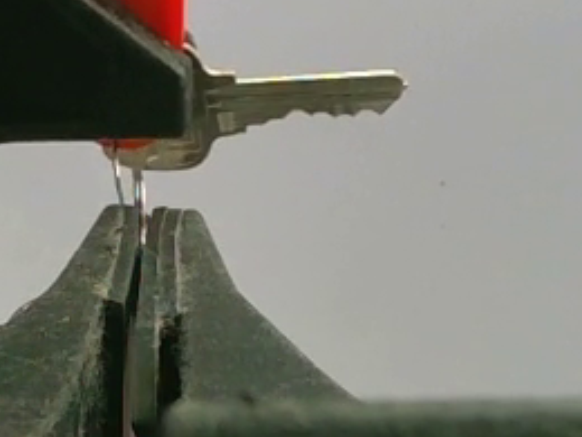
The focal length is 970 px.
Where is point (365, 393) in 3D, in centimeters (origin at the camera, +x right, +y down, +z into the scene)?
(5.4, 12.8, 75.2)

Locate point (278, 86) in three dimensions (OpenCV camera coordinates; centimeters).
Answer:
(-0.2, -2.2, 16.3)

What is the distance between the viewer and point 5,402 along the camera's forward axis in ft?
0.248

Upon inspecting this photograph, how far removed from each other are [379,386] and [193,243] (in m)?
0.640

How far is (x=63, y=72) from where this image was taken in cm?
15.2

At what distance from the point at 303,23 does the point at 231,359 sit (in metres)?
0.677

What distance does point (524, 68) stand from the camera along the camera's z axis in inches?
28.00

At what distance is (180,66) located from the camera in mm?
155

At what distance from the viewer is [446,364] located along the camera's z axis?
0.738 meters

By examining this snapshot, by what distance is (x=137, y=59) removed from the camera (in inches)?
5.96

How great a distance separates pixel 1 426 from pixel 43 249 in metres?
0.736

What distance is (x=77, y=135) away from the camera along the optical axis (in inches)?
6.21

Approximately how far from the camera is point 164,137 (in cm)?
16.0

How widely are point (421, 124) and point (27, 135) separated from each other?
1.944 feet

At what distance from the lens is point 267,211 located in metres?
0.761

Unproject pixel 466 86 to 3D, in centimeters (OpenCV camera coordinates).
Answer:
(12.7, -9.8, 72.1)

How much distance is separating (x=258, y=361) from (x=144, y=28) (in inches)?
3.24

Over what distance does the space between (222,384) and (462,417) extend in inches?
1.93
